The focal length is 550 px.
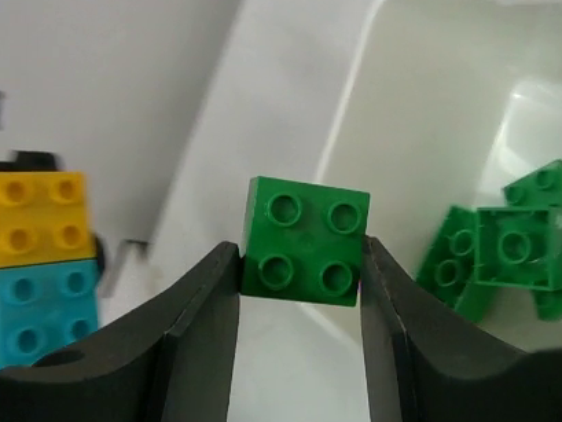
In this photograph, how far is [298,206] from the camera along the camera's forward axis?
0.14m

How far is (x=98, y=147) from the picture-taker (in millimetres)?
670

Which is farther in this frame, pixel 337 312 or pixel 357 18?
pixel 357 18

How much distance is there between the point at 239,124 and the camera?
1.723 ft

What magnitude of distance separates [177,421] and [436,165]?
202mm

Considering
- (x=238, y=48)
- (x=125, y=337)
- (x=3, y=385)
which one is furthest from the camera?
(x=238, y=48)

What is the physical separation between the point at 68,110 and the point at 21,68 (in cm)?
6.6

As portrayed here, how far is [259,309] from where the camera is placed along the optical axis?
0.44 m

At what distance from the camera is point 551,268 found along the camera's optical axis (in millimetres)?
200

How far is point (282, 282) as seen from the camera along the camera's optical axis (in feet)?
0.46

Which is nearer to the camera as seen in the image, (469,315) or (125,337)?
(125,337)

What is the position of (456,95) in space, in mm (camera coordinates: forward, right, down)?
(250, 83, -55)

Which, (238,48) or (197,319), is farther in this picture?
(238,48)

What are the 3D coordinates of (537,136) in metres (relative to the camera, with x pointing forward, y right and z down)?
(0.248, 0.122, -0.035)

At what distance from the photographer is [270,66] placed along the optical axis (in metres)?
0.49

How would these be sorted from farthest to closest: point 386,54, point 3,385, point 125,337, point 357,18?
point 357,18 > point 386,54 > point 125,337 > point 3,385

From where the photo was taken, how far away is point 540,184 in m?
0.23

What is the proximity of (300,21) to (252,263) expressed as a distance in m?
0.36

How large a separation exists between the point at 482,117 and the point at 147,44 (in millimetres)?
477

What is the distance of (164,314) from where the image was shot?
3.78 inches

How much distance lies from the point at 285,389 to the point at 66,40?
1.460ft

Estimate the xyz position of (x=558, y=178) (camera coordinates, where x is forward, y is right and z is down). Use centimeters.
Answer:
(22.4, 11.9, -1.4)

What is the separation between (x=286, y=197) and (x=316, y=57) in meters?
0.31
